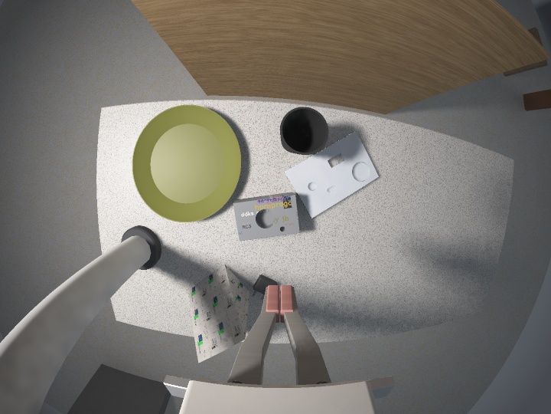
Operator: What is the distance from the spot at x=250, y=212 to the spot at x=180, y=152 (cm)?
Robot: 17 cm
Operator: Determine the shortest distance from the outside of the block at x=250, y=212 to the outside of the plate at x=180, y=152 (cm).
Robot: 1 cm
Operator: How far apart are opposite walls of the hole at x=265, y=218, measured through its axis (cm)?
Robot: 3 cm
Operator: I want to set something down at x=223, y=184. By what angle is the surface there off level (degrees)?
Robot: 29 degrees
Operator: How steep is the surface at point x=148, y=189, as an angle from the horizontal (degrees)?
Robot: 31 degrees
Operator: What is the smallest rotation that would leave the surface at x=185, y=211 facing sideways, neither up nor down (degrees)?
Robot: 59 degrees
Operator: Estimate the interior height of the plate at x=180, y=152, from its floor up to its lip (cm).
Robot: 2 cm
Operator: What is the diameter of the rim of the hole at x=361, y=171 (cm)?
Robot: 4 cm
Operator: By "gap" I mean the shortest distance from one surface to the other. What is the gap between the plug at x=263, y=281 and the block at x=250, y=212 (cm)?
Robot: 9 cm
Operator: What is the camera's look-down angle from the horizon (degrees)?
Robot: 80 degrees
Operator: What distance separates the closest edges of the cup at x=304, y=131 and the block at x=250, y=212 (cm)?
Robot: 7 cm
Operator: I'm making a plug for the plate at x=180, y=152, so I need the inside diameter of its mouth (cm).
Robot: 21 cm
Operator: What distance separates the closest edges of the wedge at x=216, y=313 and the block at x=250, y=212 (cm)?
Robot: 7 cm
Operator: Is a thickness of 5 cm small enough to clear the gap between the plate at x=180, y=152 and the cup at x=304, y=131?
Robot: Yep
